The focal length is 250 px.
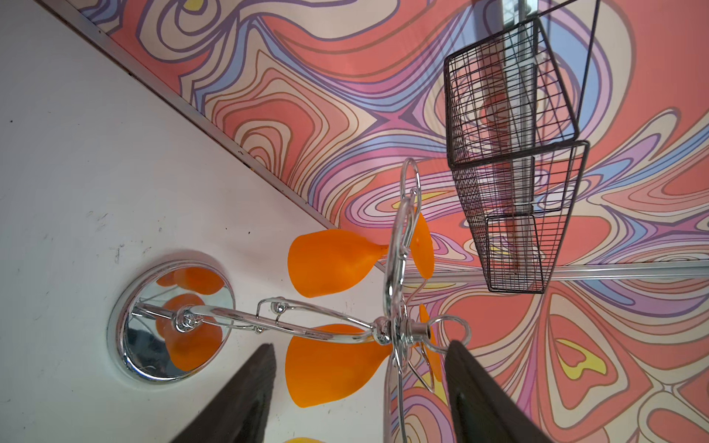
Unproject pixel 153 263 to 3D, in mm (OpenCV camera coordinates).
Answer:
(-273, 57, 331)

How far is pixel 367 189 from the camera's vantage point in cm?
57.8

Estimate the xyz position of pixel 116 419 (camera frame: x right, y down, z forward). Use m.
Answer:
(-0.273, 0.215, 0.281)

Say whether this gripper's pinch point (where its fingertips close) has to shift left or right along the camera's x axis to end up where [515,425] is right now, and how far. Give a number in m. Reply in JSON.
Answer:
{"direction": "right", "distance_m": 0.038}

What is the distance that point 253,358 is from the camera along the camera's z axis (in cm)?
8.4

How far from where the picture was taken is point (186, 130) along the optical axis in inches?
15.47

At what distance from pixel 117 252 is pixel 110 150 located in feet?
0.396

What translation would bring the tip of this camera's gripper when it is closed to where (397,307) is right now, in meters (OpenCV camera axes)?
(0.031, 0.012, 0.090)

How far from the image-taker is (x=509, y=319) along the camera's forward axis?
2.593 feet

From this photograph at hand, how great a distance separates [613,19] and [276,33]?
389 mm

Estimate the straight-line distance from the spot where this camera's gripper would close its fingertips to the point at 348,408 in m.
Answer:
0.670

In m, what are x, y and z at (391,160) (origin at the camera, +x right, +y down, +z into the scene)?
(0.069, -0.106, 0.492)

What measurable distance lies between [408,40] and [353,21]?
0.235 ft

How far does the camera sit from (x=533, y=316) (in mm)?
762

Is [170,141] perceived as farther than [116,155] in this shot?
Yes

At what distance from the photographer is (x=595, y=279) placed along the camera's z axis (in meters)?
0.724

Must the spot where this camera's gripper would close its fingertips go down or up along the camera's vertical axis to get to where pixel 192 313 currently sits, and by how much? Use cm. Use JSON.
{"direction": "down", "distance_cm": 7.3}

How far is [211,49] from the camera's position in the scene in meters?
0.343

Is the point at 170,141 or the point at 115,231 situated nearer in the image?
the point at 115,231

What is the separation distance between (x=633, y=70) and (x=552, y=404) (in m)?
0.743

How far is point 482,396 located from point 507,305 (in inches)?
35.41

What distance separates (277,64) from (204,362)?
0.410 metres

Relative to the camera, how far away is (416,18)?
0.291m

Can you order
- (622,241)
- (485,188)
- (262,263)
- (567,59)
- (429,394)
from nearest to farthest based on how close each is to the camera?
(567,59)
(262,263)
(485,188)
(622,241)
(429,394)

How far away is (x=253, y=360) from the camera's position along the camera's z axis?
0.083 m

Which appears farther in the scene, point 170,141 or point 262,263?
point 262,263

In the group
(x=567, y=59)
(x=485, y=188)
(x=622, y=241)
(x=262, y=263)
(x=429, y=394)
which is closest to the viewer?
(x=567, y=59)
